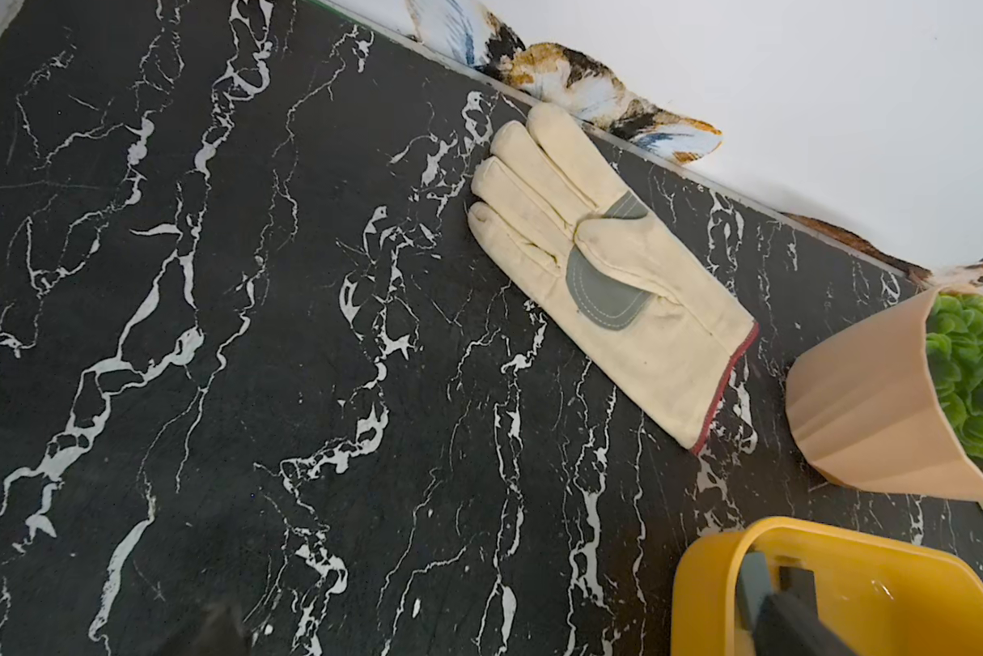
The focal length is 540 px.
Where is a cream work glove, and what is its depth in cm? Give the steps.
Position in the image: (563, 226)
Opposite edges: (492, 143), (719, 396)
Size in pixels = √((719 − 492)² + (396 − 143)²) = 340 px
Actual size ≈ 24.4 cm
Depth = focal length × actual size / size in pixels = 540 × 24.4 / 340 = 38.8 cm
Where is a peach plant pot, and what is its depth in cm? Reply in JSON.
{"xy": [876, 439], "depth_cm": 36.4}
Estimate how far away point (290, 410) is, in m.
0.298
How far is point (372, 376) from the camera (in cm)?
32.1
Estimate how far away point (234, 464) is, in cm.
28.1
